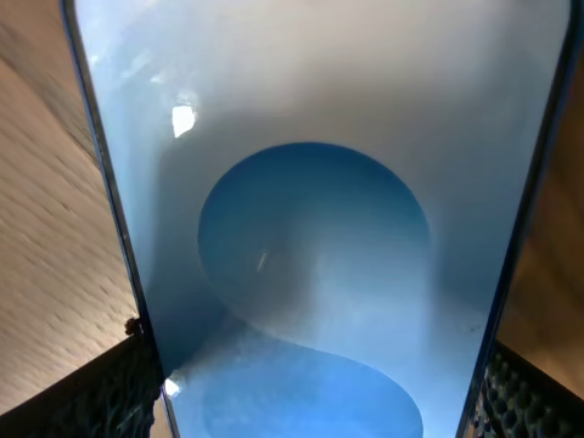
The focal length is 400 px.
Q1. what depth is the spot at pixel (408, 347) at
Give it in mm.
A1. Somewhere near 78 mm.

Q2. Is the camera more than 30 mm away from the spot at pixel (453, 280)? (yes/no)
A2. Yes.

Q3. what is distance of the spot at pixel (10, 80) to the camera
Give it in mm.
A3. It's about 74 mm away.

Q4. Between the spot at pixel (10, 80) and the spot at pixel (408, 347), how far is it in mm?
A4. Close to 90 mm.

